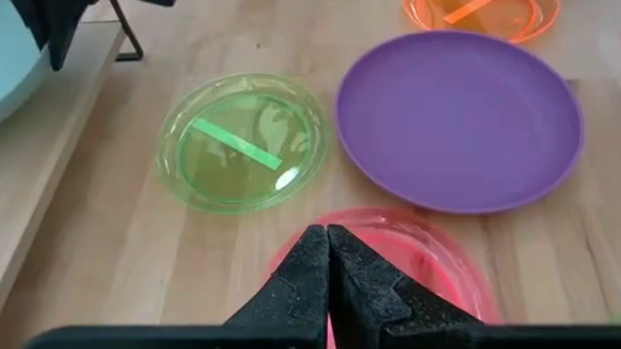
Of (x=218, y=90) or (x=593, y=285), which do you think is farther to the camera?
(x=218, y=90)

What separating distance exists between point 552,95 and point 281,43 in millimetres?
262

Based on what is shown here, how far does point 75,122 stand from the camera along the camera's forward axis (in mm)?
328

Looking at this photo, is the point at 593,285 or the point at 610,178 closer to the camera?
the point at 593,285

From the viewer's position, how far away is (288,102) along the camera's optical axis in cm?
38.4

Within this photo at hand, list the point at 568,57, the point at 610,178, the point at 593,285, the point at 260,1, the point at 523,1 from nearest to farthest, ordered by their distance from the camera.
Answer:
the point at 593,285, the point at 610,178, the point at 568,57, the point at 523,1, the point at 260,1

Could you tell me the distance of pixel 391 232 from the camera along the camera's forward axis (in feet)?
0.997

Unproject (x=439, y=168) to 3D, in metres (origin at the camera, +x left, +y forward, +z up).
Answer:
(-0.104, 0.328, 0.005)

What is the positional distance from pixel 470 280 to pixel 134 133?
1.041 feet

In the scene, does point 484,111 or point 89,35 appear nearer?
point 484,111

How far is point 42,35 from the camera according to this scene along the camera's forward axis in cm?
29.3

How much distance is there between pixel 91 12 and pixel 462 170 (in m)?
0.476

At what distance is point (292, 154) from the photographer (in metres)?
0.351

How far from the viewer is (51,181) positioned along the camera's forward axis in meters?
0.301

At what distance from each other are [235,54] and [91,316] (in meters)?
0.286

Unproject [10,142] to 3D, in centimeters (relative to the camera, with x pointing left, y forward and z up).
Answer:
(25.2, 32.0, 2.7)

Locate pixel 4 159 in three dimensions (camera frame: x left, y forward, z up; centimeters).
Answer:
(25.0, 31.1, 1.2)

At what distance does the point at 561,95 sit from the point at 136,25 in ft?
1.482

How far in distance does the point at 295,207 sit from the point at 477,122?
17.4 centimetres

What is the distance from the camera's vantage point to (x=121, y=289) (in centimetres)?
29.3

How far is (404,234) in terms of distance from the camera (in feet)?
0.990

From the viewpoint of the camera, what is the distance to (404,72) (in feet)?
1.254

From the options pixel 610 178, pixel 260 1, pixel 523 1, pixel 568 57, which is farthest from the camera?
pixel 260 1
